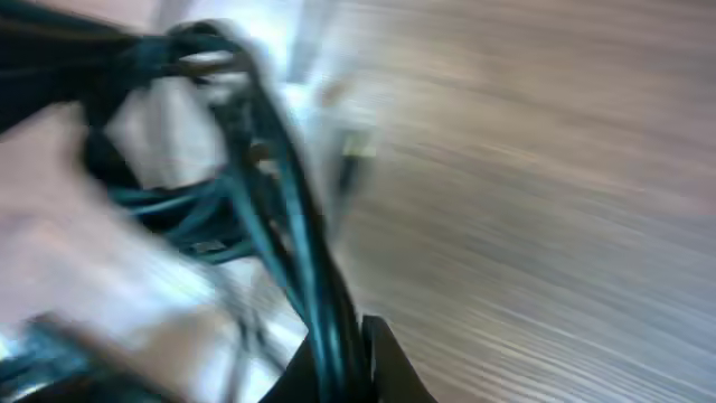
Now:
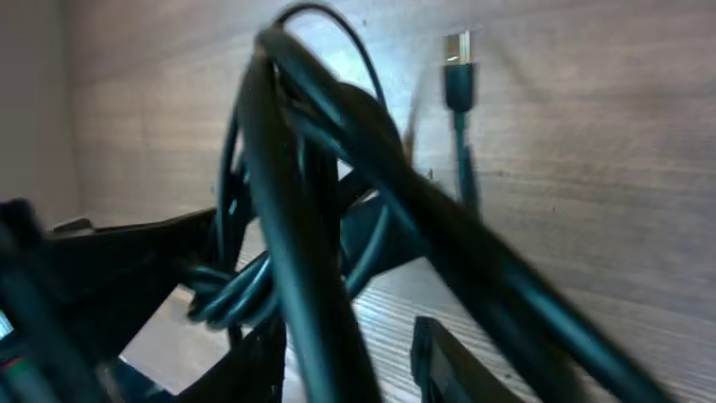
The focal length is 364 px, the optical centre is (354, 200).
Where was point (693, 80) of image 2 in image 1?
[503, 87]
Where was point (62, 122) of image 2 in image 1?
out of view
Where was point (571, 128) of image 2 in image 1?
[427, 103]
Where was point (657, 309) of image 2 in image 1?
[454, 246]
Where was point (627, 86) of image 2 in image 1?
[467, 82]
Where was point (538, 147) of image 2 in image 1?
[403, 112]
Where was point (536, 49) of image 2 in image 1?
[417, 40]
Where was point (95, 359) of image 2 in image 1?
moved
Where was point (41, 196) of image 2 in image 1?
out of view
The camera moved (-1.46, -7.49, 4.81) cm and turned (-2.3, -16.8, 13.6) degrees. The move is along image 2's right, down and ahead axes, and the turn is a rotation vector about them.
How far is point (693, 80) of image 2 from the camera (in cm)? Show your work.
Match in image 1: (503, 87)
Lens distortion: small
Corrected for the turn = (503, 87) rotated by (2.3, 16.8, -13.6) degrees = (610, -4)
Shift in y = -4 - 80 = -84 px
Pixels from centre = -4 - 200 = -204 px
Depth = (focal length × move down - pixels from centre × move ahead) / shift = (364 × (-7.49) - (-204) × 4.81) / (-84) = (-2726.36 - (-981.24)) / (-84) = -1745.12 / (-84) = 20.8 cm
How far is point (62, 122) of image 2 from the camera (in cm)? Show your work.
Match in image 1: out of view, so can't triangulate
Depth by eye ≈ 66.5 cm
